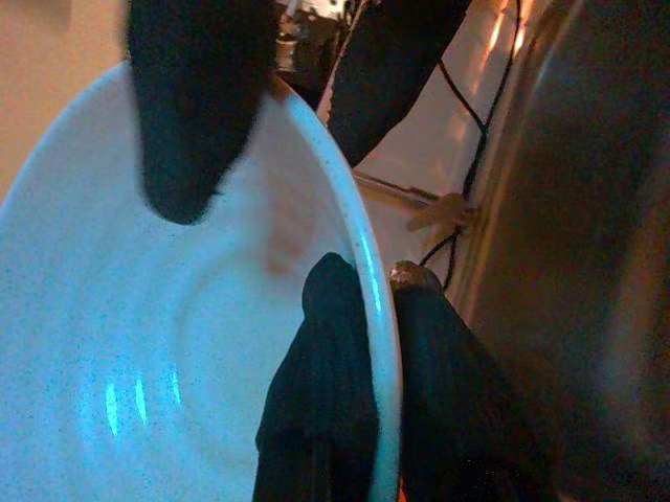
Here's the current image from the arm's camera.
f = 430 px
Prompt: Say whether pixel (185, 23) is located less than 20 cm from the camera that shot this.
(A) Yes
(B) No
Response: A

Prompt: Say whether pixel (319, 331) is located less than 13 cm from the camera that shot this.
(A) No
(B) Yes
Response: B

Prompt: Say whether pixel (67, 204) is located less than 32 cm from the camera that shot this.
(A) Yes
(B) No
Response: A

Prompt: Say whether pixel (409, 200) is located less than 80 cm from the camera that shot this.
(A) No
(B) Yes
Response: B

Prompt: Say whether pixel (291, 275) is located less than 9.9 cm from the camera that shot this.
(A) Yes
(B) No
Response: B

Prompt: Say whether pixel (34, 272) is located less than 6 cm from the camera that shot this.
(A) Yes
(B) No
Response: B

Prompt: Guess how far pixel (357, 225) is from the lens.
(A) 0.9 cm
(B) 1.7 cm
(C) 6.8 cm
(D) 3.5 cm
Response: C

